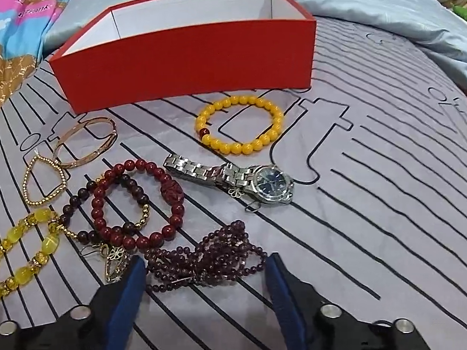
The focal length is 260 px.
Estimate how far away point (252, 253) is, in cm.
13.6
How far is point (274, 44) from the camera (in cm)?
17.4
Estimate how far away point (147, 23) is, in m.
0.306
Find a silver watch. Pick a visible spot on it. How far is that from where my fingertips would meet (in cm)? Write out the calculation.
Where the fingertips would meet: pixel (208, 268), depth ~ 12.9 cm
Silver watch: pixel (264, 183), depth ~ 14.9 cm
Forward = object depth - fingertip depth = 14.9 - 12.9 = 2.0 cm
Right of the fingertips ~ 3.3 cm
Down from the fingertips ~ -4.4 cm
Straight-line distance = sqrt(forward**2 + right**2 + down**2) = sqrt(2.0**2 + 3.3**2 + (-4.4)**2) = 5.9 cm
